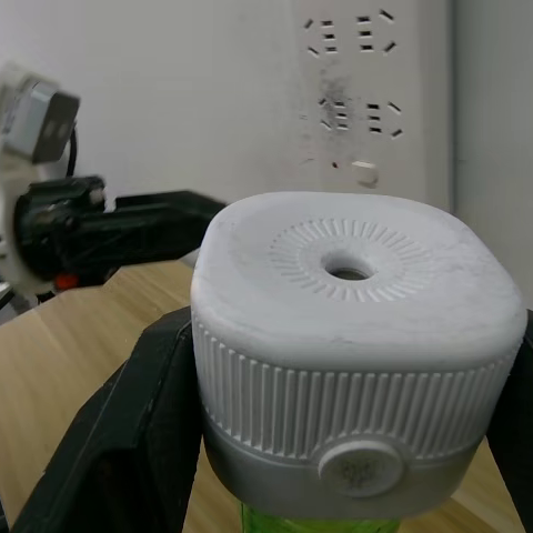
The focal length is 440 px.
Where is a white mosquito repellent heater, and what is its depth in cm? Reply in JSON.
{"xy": [359, 324], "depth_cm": 6.3}
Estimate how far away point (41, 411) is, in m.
0.42
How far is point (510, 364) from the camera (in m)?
0.07
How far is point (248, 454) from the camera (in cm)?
7.0
